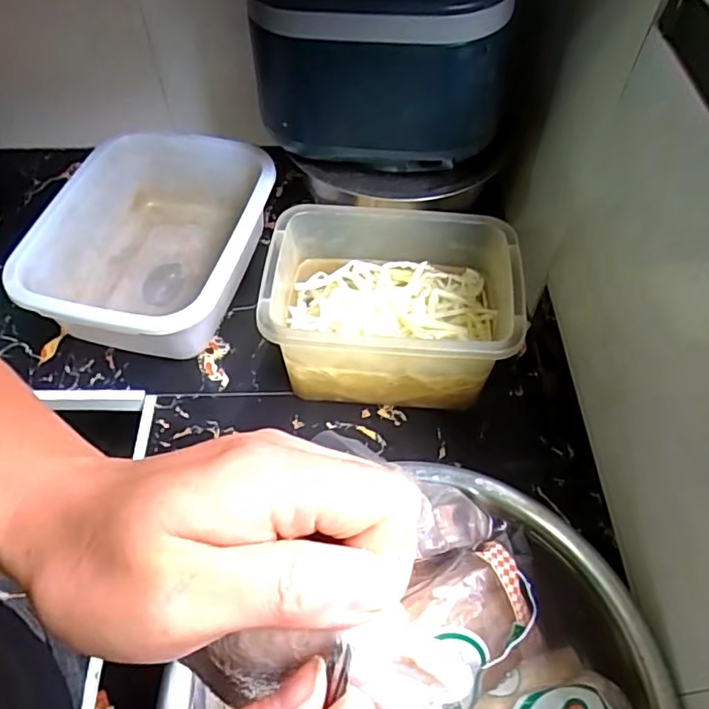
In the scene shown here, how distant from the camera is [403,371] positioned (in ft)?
1.897

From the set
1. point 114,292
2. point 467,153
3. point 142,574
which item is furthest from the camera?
point 114,292

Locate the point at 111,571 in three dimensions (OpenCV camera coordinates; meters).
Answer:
(-0.065, 0.058, 0.156)

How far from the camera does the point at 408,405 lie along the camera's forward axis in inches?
25.31

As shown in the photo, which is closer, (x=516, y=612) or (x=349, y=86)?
(x=516, y=612)

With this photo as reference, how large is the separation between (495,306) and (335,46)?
0.945ft

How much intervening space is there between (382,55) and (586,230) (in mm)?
250

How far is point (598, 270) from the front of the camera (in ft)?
1.876

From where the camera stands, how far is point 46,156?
2.867 feet

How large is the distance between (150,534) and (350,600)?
5.7cm

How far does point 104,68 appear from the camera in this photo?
38.97 inches

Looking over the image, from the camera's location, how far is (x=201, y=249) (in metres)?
0.786

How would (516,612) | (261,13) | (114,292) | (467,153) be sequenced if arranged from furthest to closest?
(114,292)
(467,153)
(261,13)
(516,612)

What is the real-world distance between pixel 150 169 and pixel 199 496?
710 millimetres

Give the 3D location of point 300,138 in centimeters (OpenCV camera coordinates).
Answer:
(-5.7, -22.8, 61.6)

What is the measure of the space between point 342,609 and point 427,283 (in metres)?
0.505

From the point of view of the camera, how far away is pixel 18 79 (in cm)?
93.7

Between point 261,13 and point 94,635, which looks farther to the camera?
point 261,13

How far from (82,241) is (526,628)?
66.1 centimetres

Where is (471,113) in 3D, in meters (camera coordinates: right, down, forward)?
(0.108, -0.222, 0.537)

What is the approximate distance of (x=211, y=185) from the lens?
2.547 ft

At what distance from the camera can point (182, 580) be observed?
15.1cm

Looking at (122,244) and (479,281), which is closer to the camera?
(479,281)
